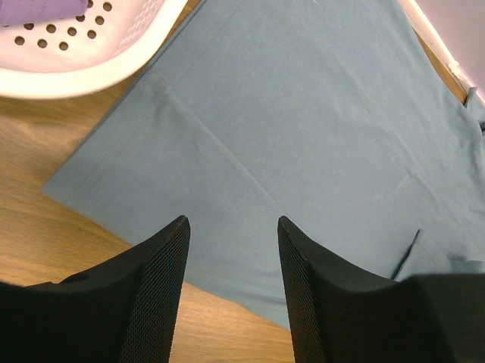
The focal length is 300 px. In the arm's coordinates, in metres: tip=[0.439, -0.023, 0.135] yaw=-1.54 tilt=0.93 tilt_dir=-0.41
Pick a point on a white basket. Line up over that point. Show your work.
White basket: pixel (63, 58)
Spot straight below the gripper: (169, 199)
Offset right in the image ≈ -0.074 m
Offset up in the image ≈ 0.104 m
Image right, in the arm's axes = (cos(yaw), sin(yaw)) = (cos(-1.54), sin(-1.54)) = (0.031, -1.000)
Image up, in the arm's axes = (-sin(yaw), cos(yaw)) = (1.000, 0.031)
Move = offset right * image right + offset up * image up = -0.074 * (0.031, -1.000) + 0.104 * (1.000, 0.031) = (0.102, 0.077) m
Target = tip + move = (0.439, -0.023) + (0.102, 0.077) = (0.541, 0.054) m
Length of the move = sqrt(0.102^2 + 0.077^2) = 0.128 m
Lined up before the move (within 0.02 m)? 0.128 >= 0.02, so no
